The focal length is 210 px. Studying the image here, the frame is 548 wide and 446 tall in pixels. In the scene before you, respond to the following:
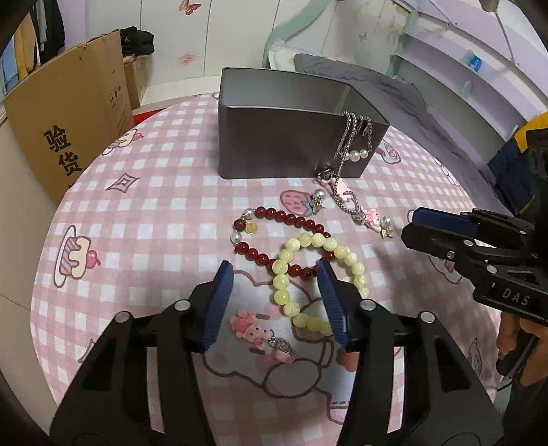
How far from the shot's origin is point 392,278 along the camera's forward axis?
14.3 cm

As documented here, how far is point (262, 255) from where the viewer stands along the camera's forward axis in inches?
5.29

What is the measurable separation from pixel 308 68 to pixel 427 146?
28.72 inches

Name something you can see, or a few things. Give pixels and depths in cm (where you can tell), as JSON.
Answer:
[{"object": "pink checked tabletop", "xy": [144, 191], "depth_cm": 15.1}, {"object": "pearl earring", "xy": [316, 202], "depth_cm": 17.0}, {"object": "grey metal tin", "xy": [281, 137], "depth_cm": 15.0}, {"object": "dark red bead bracelet", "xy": [274, 236]}, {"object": "small pink charm", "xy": [255, 331], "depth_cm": 10.7}, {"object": "pale yellow bead bracelet", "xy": [318, 274]}]

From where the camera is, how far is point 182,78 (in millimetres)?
1020

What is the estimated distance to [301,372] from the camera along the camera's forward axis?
96 mm

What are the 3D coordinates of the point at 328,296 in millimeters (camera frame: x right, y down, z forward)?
(26, 41, 94)

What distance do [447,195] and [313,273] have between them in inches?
9.85

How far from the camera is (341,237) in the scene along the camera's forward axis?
159mm

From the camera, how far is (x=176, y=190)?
0.517 ft

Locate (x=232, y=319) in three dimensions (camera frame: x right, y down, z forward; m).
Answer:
(-0.025, 0.062, 0.109)

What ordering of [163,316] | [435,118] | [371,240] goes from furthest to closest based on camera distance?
[435,118]
[371,240]
[163,316]

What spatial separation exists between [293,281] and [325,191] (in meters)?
0.087

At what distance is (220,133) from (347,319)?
0.137 m

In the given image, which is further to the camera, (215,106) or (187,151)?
(215,106)

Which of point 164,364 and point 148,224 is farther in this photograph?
point 148,224

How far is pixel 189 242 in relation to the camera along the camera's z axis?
0.442 feet

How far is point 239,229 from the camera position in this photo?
146 millimetres
